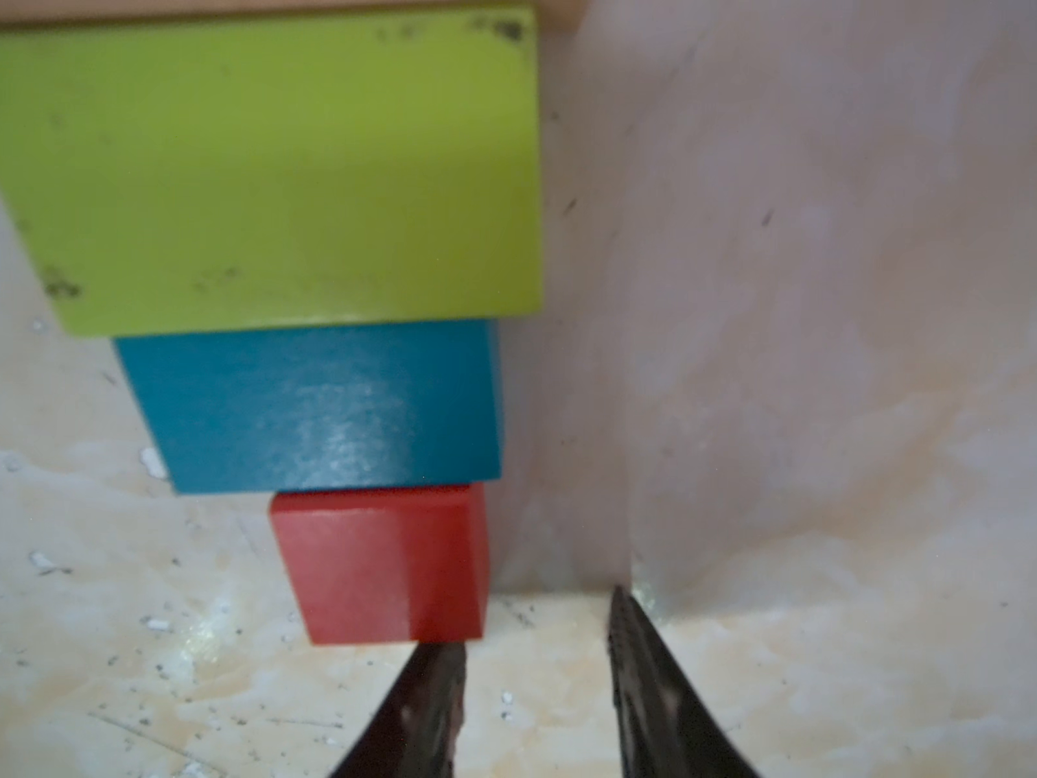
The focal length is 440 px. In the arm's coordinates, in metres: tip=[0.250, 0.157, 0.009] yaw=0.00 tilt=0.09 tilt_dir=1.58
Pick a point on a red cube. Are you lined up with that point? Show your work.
Red cube: at (385, 552)
Spot straight below the gripper: (541, 620)
Offset right in the image ≈ -0.024 m
Offset up in the image ≈ 0.034 m
Image right, in the arm's axes = (cos(yaw), sin(yaw)) = (cos(0.00), sin(0.00)) = (1.000, 0.000)
Image up, in the arm's axes = (-sin(yaw), cos(yaw)) = (0.000, 1.000)
Move = offset right × image right + offset up × image up = -0.024 × (1.000, 0.000) + 0.034 × (0.000, 1.000) = (-0.024, 0.034) m
New position = tip + move = (0.250, 0.157) + (-0.024, 0.034) = (0.226, 0.191) m
Length of the move = √((-0.024)² + 0.034²) = 0.042 m
Lined up (within 0.02 m)? 0.042 ≥ 0.02, so no
